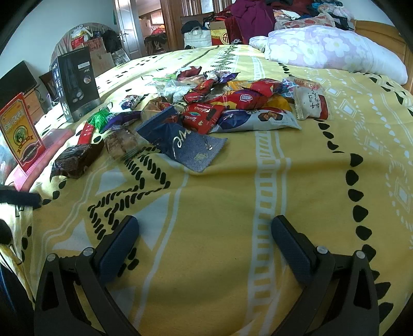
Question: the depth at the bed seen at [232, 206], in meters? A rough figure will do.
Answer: 0.10 m

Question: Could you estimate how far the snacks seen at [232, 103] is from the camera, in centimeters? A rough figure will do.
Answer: 17 cm

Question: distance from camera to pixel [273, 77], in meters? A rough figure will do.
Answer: 0.30 m

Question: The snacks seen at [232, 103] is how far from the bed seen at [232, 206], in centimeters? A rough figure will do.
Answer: 12 cm

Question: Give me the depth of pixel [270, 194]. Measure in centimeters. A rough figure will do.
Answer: 11 cm

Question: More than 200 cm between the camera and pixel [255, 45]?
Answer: no

